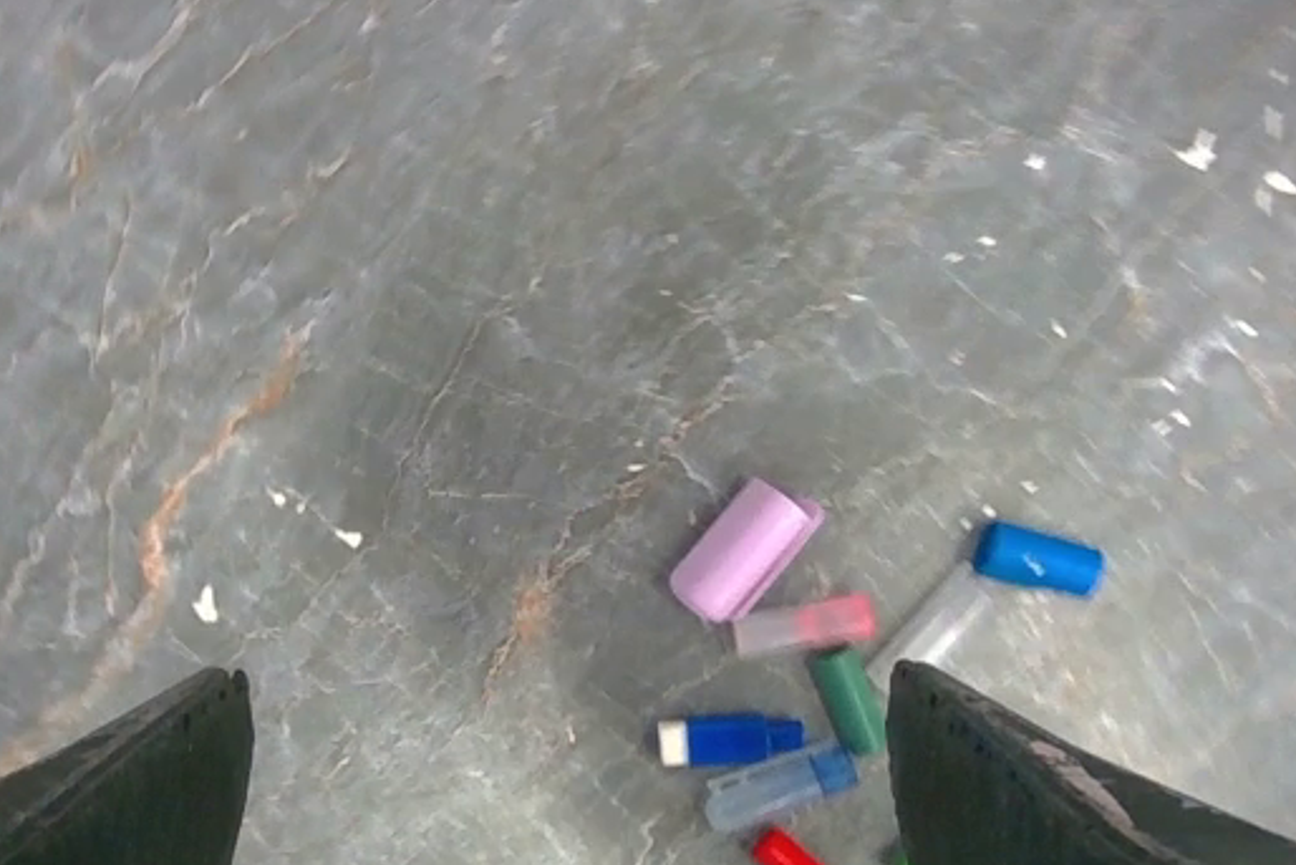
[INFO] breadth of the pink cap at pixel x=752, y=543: 23 millimeters.
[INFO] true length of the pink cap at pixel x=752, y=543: 40 millimeters.
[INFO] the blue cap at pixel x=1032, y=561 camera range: 302 millimeters.
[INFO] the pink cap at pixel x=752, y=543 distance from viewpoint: 294 millimeters.
